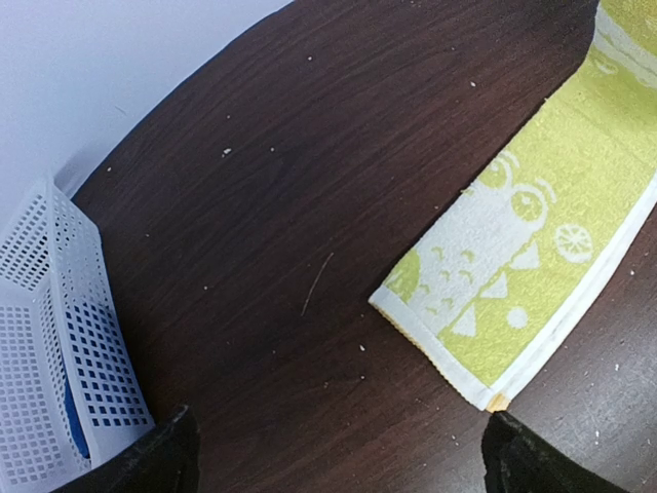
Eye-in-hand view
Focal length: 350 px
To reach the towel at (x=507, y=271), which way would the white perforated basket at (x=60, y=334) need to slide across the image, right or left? right
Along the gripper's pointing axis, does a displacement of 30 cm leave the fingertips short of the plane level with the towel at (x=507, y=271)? no
